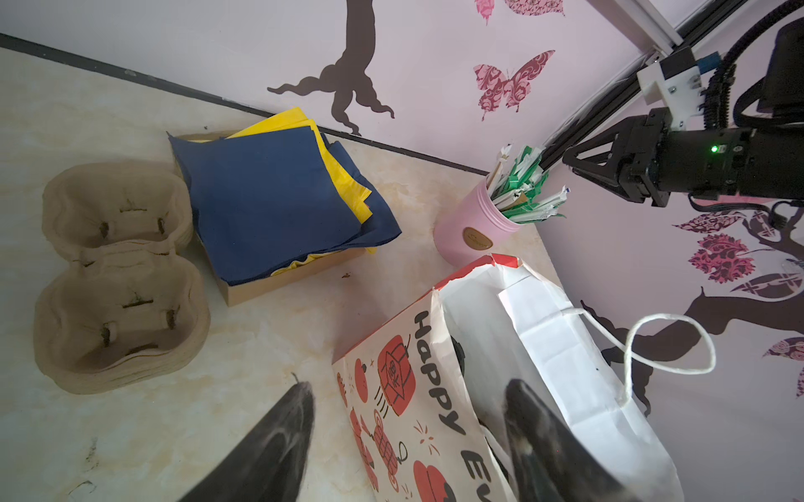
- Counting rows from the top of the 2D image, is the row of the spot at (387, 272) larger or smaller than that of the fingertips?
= smaller
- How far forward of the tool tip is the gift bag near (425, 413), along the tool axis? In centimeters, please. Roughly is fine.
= 5
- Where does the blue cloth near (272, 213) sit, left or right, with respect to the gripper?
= left
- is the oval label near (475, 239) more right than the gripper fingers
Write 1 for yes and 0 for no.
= 1
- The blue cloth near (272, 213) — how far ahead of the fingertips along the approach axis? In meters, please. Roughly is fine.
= 0.29
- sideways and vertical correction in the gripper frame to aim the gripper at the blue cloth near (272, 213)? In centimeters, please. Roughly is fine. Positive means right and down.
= -18, 5
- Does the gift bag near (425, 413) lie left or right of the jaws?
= right
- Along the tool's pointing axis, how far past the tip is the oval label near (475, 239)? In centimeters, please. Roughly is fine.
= 38
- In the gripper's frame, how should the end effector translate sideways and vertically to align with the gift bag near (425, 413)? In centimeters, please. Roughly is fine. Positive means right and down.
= 1, 9
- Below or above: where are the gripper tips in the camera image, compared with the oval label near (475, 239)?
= below
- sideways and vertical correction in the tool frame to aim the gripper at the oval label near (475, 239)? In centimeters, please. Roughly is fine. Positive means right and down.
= 13, 14
